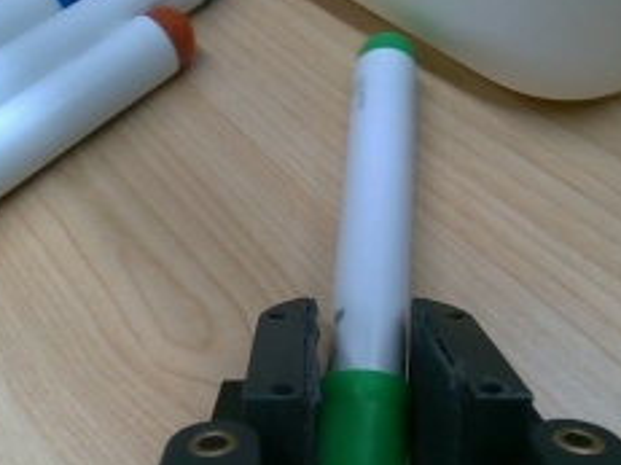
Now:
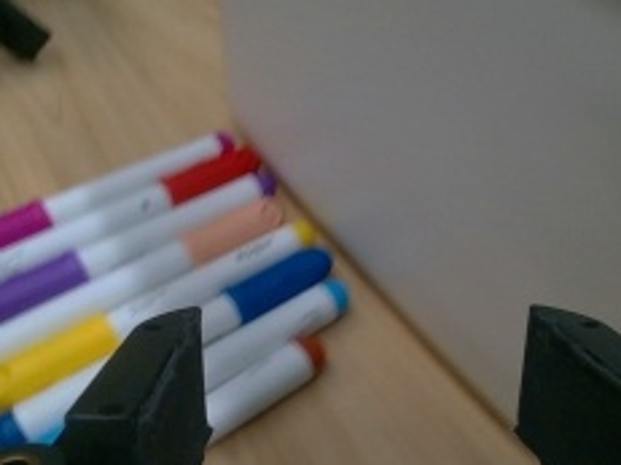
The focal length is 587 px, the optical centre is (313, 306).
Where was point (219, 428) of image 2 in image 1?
[41, 136]
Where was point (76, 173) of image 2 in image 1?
out of view
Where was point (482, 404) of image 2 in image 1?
[426, 64]
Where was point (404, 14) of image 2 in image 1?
out of view
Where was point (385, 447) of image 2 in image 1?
[297, 134]
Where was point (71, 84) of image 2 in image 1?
out of view
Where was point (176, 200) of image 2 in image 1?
out of view
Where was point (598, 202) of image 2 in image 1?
out of view
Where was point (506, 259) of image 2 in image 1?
out of view
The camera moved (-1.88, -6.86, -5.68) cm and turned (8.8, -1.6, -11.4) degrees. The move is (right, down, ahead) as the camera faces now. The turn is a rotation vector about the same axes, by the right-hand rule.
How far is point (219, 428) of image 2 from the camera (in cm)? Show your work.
In image 1: (41, 136)
Lens distortion: small
Corrected for the turn = (41, 136) rotated by (-8.8, 1.6, 11.4) degrees = (99, 185)
Disparity in y = 185 − 428 = -243 px
Pixels from centre = 185 − 306 = -121 px
Depth = (focal length × move down − pixels from centre × move ahead) ÷ disparity = (587 × (-6.86) − (-121) × (-5.68)) ÷ (-243) = (-4026.82 − 687.28) ÷ (-243) = -4714.1 ÷ (-243) = 19.4 cm
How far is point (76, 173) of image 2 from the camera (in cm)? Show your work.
In image 1: out of view, so can't triangulate
Estimated depth ≈ 26.9 cm
